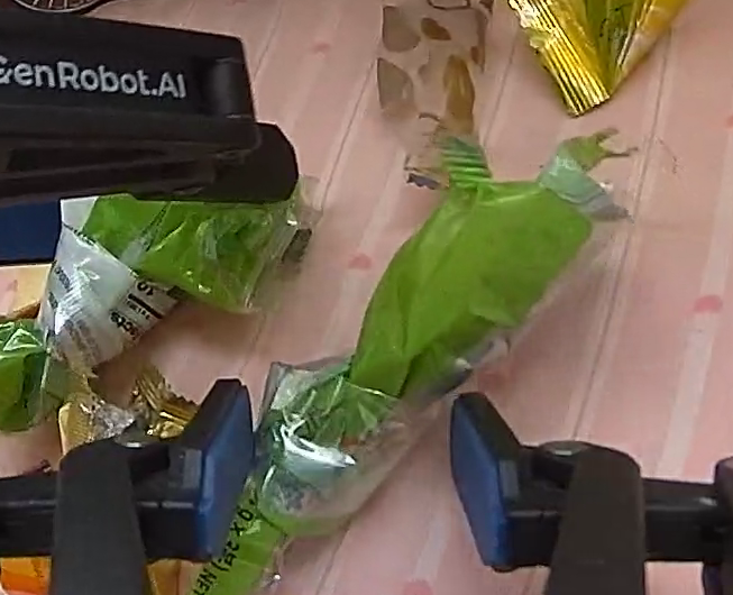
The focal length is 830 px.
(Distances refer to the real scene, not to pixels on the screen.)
point [73, 87] distance from point [302, 503]: 0.080 meters
point [212, 153] camera range: 0.137 meters
Euclidean distance point [395, 495] to point [212, 153]: 0.090 meters
point [355, 172] camera distance: 0.232 meters
3D dist point [355, 172] to point [207, 189]: 0.084 meters
point [395, 495] distance from lens: 0.185 meters
farther of point [302, 503] and point [73, 87]: point [302, 503]
